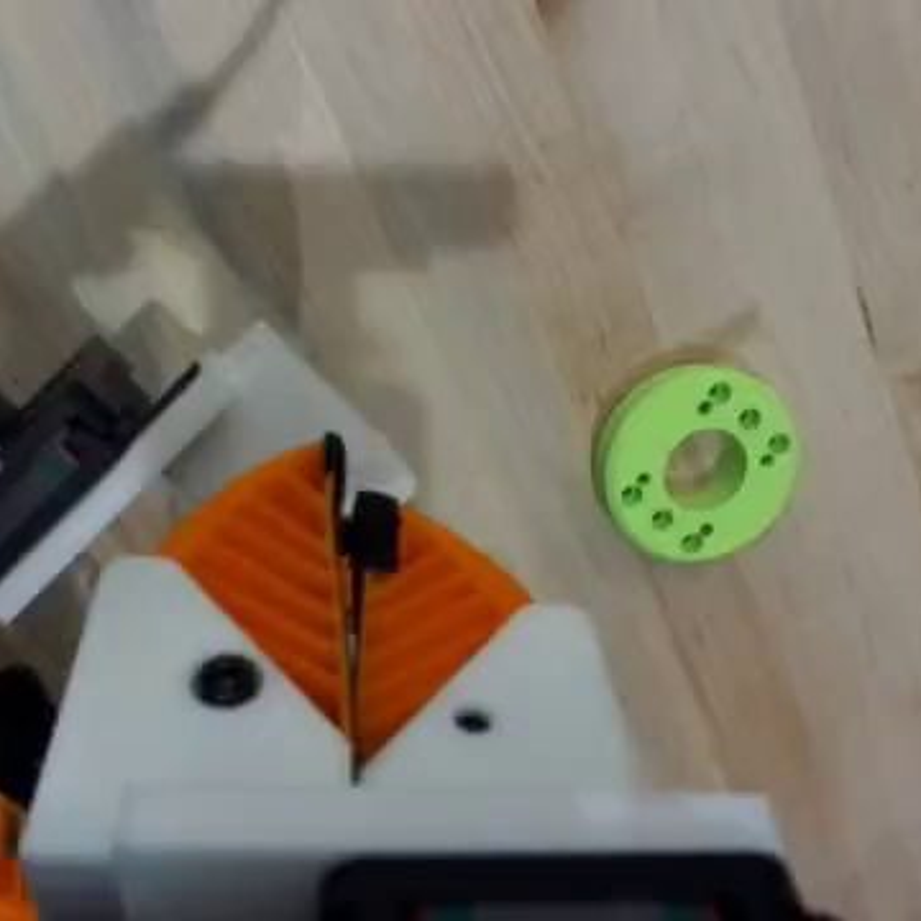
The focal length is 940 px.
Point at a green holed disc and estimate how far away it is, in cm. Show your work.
Pixel: (692, 520)
Edges: (625, 533), (768, 390)
Size in pixels = sqrt((768 - 625)^2 + (533 - 390)^2) = 202 px
Physical size ≈ 8.6 cm
Distance from the camera = focal length * physical size / size in pixels = 940 * 8.6 / 202 = 40.0 cm
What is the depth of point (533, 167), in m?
0.387
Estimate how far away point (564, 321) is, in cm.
40.5
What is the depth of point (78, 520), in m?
0.201
